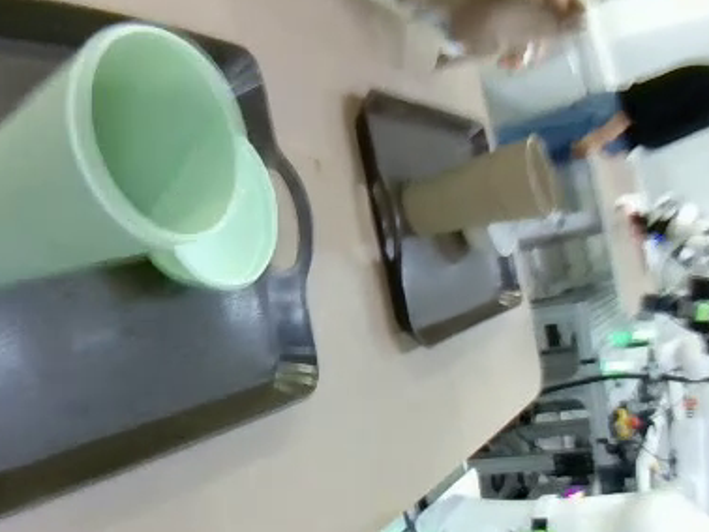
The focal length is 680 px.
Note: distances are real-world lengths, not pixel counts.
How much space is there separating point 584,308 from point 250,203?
2211 millimetres

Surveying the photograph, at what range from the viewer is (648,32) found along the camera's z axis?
4.18 m

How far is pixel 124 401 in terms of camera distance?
39.4cm

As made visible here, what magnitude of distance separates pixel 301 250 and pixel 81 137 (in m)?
0.34

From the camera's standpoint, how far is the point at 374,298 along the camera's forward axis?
68.9cm

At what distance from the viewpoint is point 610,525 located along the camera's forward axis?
89.3 cm

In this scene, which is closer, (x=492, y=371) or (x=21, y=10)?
(x=21, y=10)

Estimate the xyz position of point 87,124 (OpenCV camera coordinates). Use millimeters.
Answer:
(-90, -50, 218)

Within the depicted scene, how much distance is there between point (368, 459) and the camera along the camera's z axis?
623 millimetres

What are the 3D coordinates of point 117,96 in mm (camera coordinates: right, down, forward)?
(-103, -76, 282)

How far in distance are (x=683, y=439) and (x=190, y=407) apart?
2506 millimetres

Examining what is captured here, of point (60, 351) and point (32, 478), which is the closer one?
point (32, 478)

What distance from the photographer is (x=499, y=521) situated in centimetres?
97.3

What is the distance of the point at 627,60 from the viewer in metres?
4.25

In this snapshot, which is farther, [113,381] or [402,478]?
[402,478]

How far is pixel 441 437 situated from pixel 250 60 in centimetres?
46.5

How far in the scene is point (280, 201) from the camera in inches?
22.53

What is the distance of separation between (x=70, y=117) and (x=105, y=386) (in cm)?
22.3

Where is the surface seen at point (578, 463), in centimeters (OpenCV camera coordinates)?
(86.5, 73.4, 243.2)

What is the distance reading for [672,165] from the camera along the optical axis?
4.25m

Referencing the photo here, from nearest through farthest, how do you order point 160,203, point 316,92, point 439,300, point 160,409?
point 160,203 → point 160,409 → point 316,92 → point 439,300

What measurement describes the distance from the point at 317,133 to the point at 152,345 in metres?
0.31

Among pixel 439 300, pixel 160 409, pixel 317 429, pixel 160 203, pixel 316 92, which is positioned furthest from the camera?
pixel 439 300
